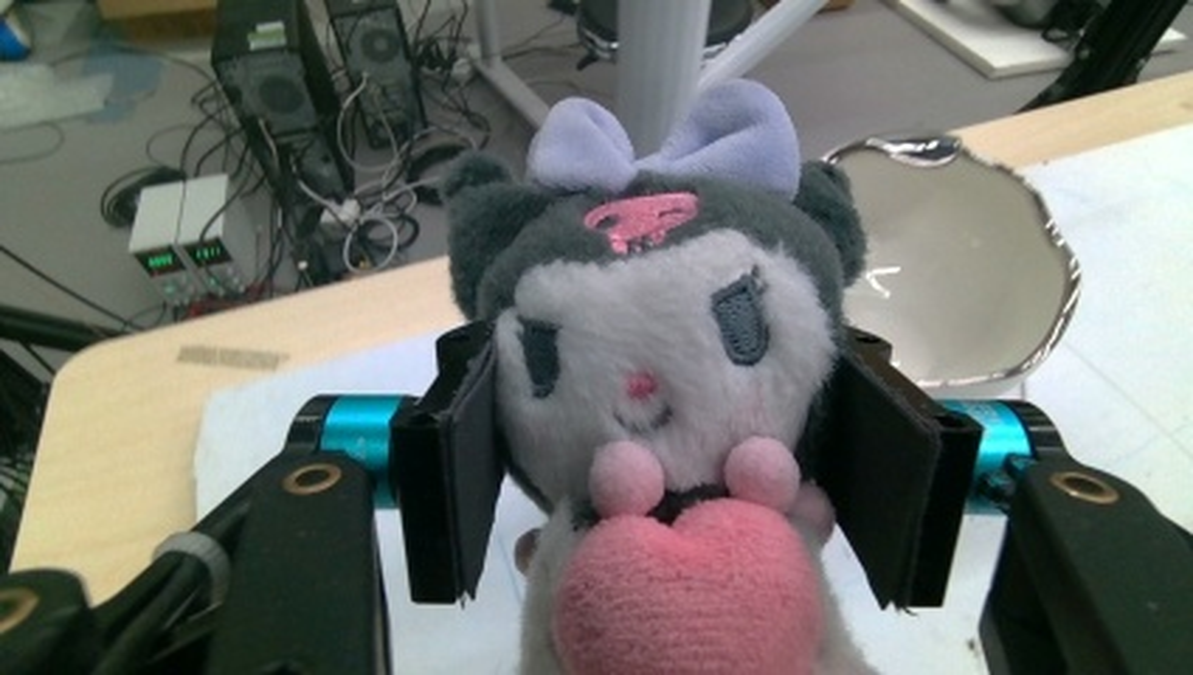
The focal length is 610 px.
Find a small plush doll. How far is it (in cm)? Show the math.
Position in the image: (656, 268)
Opposite edges: (495, 388), (827, 375)
Apparent size = sqrt((827 - 495)**2 + (388 - 375)**2) = 332 px
Real size ~ 4.8 cm
Distance = focal length * real size / apparent size = 610 * 4.8 / 332 = 8.8 cm
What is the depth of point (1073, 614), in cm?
5.3
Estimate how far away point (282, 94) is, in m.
1.231
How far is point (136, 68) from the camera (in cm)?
186.1
